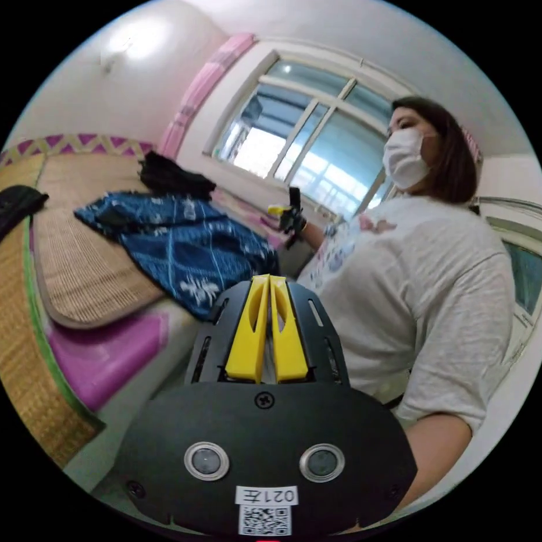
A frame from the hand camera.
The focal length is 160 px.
Okay, the surface at (291, 324) versus the surface at (302, 373): which one's closer to the camera?
A) the surface at (291, 324)
B) the surface at (302, 373)
B
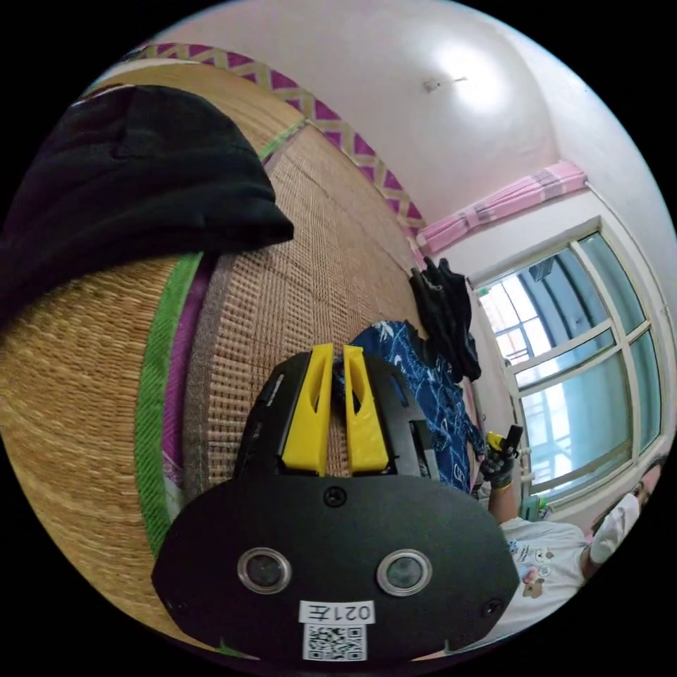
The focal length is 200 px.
Okay, the surface at (269, 419) versus the surface at (306, 487): which one's closer to the camera?
A) the surface at (269, 419)
B) the surface at (306, 487)
B
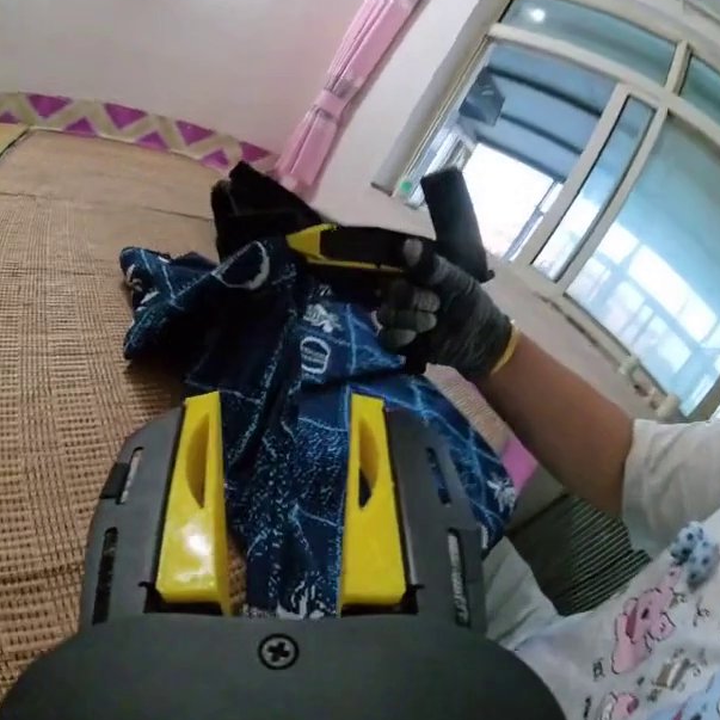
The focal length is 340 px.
Okay, the surface at (512, 604) versus the surface at (358, 137): which one's closer to the camera?
A) the surface at (358, 137)
B) the surface at (512, 604)
B
